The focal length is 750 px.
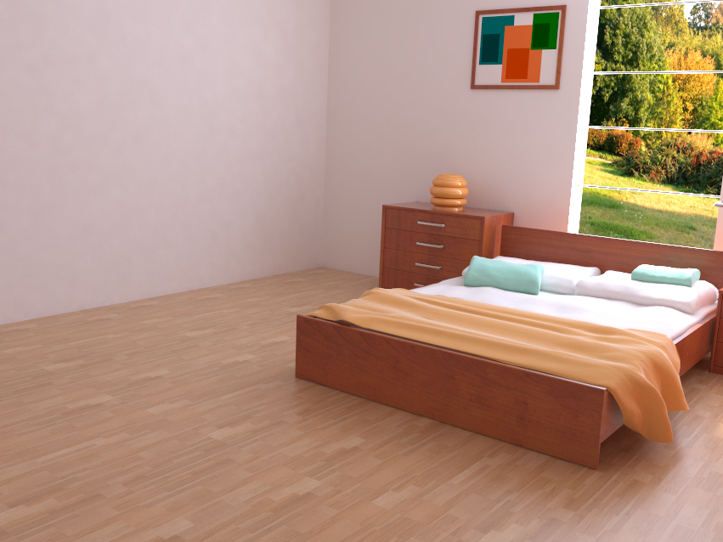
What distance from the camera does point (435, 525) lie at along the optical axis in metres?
2.22

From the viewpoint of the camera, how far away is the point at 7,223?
409 centimetres

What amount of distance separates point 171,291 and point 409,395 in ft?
8.12

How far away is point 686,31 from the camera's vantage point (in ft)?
20.4

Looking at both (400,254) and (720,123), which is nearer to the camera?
(400,254)

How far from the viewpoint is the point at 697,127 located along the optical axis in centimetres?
628

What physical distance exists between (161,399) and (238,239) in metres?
2.45

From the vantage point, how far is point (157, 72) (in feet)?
15.4

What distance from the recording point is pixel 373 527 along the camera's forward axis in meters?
2.19

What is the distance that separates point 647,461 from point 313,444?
1211 mm

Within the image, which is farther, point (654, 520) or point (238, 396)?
point (238, 396)

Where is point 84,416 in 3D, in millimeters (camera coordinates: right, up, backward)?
(-1072, -564, -2921)

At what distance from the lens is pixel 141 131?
467 centimetres

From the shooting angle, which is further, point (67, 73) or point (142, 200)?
point (142, 200)

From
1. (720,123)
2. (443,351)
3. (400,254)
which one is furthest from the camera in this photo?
(720,123)

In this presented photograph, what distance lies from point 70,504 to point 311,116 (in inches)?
162

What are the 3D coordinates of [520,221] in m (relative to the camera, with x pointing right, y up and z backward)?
(1.08, 0.34, -5.11)

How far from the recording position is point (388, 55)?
5.59 meters

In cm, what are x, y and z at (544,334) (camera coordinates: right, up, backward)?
(75, -26, -310)

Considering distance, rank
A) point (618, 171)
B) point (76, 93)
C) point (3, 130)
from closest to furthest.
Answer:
point (3, 130) → point (76, 93) → point (618, 171)

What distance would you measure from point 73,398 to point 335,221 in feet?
10.8

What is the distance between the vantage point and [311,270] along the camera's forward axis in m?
6.06

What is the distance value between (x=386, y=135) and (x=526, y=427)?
3350mm
